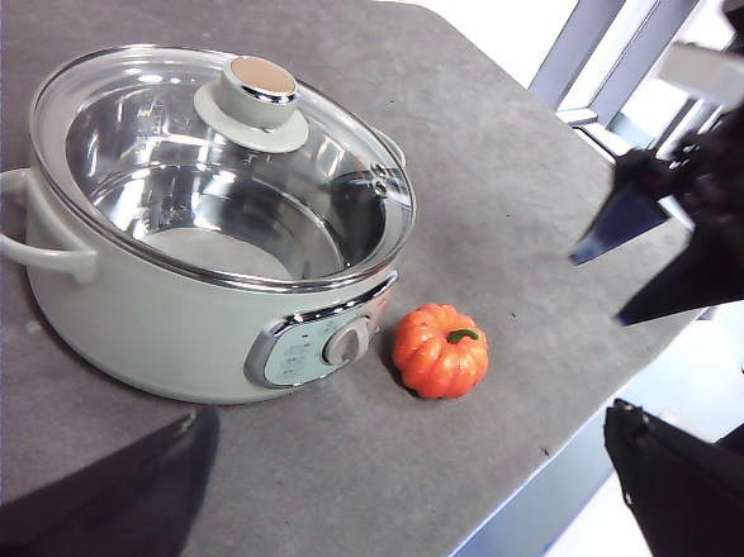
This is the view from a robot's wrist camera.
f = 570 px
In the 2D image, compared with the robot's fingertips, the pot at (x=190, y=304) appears higher.
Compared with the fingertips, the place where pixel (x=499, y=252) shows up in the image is higher.
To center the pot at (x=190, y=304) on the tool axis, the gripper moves 12.2 centimetres left and 3.8 centimetres down.
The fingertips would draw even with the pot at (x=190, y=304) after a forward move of 18.0 centimetres.
